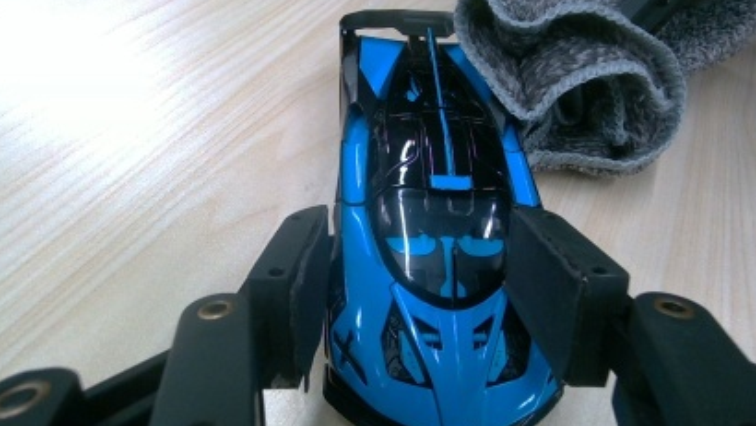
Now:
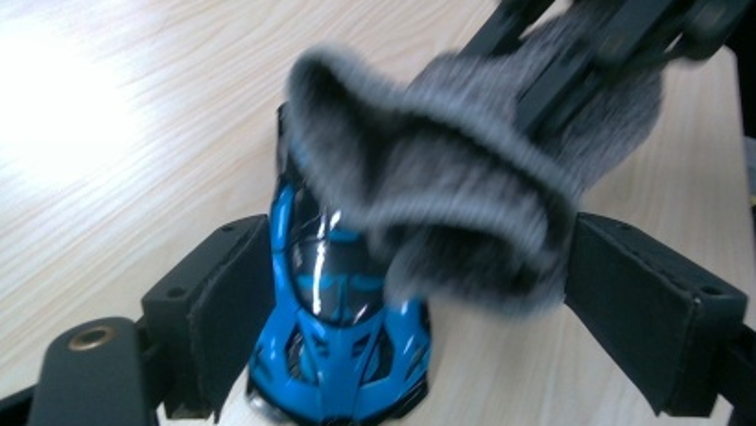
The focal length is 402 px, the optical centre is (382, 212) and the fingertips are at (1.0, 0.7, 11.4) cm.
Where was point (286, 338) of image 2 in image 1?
[382, 322]
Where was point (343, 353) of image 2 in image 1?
[461, 342]
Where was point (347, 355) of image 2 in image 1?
[467, 345]
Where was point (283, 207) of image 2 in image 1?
[357, 148]
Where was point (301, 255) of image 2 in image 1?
[389, 211]
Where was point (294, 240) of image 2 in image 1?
[377, 192]
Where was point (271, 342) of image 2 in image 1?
[361, 327]
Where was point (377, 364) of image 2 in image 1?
[504, 358]
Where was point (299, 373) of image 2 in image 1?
[402, 369]
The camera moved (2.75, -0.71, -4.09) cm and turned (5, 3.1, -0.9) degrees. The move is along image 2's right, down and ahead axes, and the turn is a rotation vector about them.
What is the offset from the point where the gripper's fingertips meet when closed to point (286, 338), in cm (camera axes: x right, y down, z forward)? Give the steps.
Same point in image 1: (382, 322)
Lens distortion: small
Without the rotation = (382, 322) rotated by (-5, -3.1, 0.9) degrees = (358, 361)
Parallax in x = 358 - 286 = 72 px
Pixels from centre = 358 - 382 = -24 px
Depth = (focal length × move right - pixels from centre × move ahead) / parallax = (402 × 2.75 - (-24) × (-4.09)) / 72 = (1105.5 - 98.16) / 72 = 1007.34 / 72 = 14.0 cm
Right of the camera = (x - centre x) × depth / focal length = (286 - 382) × 14.0 / 402 = -3.3 cm
Down from the camera = (y - centre y) × depth / focal length = (338 - 212) × 14.0 / 402 = 4.4 cm
From the fingertips = (right, down, depth) - fingertips = (-3.3, 4.4, 14.0) - (1.0, 0.7, 11.4) = (-4.3, 3.7, 2.6) cm
Between the fingers? no
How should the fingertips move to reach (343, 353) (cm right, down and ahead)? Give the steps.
Same point in image 1: (461, 342)
Lens distortion: small
Without the rotation = (461, 342) rotated by (-5, -3.1, 0.9) degrees = (438, 382)
Parallax in x = 438 - 343 = 95 px
Pixels from centre = 438 - 382 = 56 px
Depth = (focal length × move right - pixels from centre × move ahead) / parallax = (402 × 2.75 - 56 × (-4.09)) / 95 = (1105.5 - (-229.04)) / 95 = 1334.54 / 95 = 14.0 cm
Right of the camera = (x - centre x) × depth / focal length = (343 - 382) × 14.0 / 402 = -1.4 cm
Down from the camera = (y - centre y) × depth / focal length = (353 - 212) × 14.0 / 402 = 4.9 cm
From the fingertips = (right, down, depth) - fingertips = (-1.4, 4.9, 14.0) - (1.0, 0.7, 11.4) = (-2.4, 4.2, 2.6) cm
Between the fingers? no
